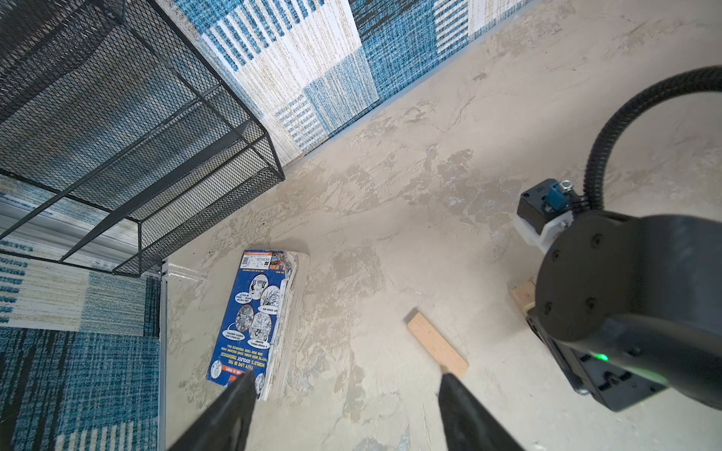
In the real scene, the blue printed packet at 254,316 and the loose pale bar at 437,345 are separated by 26.8 cm, point to point.
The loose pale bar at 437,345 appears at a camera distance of 30.3 cm.
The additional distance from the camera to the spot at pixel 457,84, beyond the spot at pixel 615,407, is 29.6 cm.
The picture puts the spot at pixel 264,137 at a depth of 47.4 cm.
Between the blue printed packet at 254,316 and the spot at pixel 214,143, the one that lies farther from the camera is the spot at pixel 214,143.
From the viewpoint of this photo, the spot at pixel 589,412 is 24.7 cm away.
